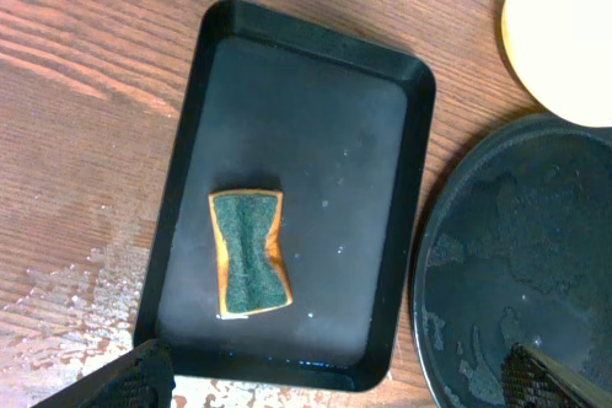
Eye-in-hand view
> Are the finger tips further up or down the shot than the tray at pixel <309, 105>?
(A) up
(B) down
B
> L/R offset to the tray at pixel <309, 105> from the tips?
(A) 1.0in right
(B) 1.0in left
B
